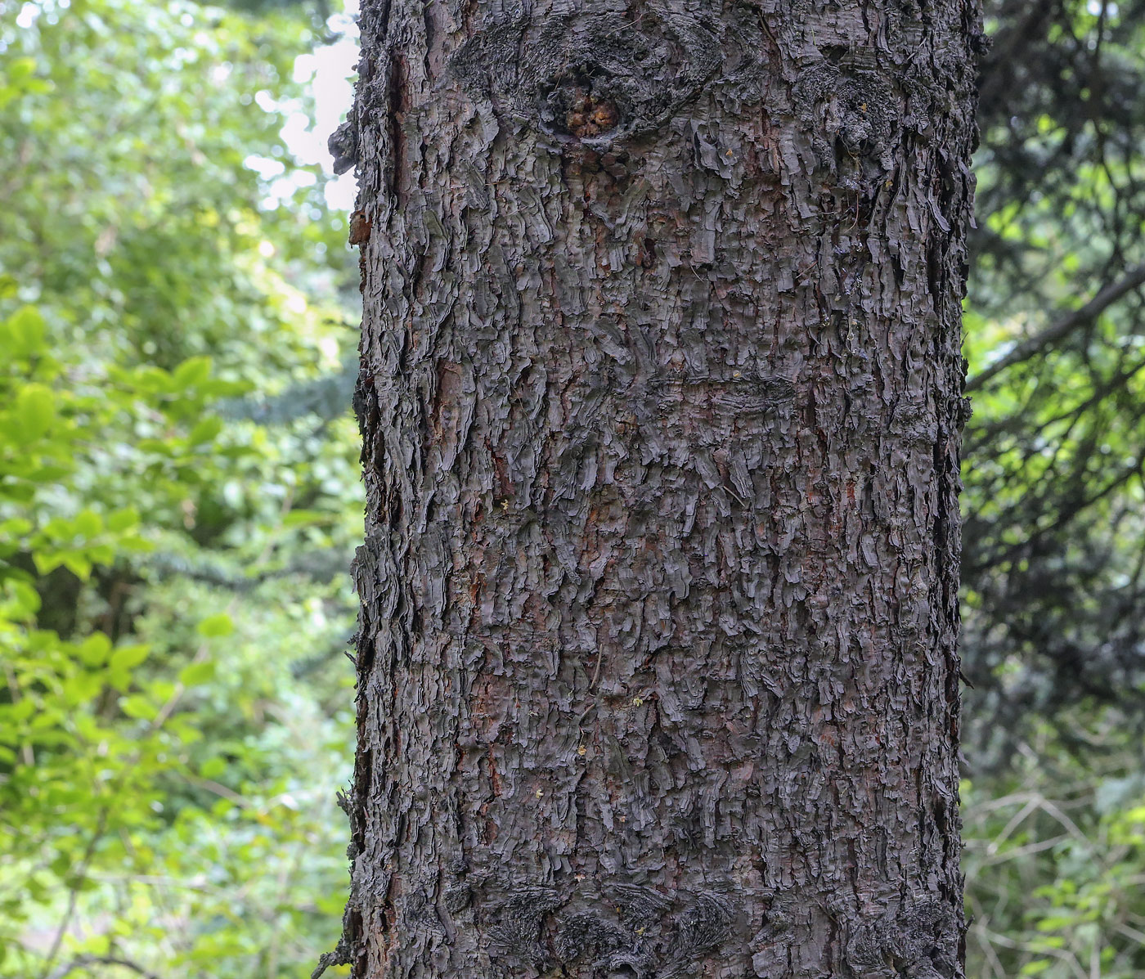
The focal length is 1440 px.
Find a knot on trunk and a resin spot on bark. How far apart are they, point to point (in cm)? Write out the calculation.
Knot on trunk: at (603, 70), depth ≈ 79.2 cm
Resin spot on bark: at (578, 108), depth ≈ 79.8 cm
Gap in the image plane ≈ 2.3 cm
Depth gap = 79.8 - 79.2 = 0.6 cm
Total distance = √(gap in the image plane² + depth gap²) = √(2.3² + 0.6²) = 2.4 cm
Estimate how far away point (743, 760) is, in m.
0.791
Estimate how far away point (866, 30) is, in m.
0.818
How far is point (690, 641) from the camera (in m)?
0.793
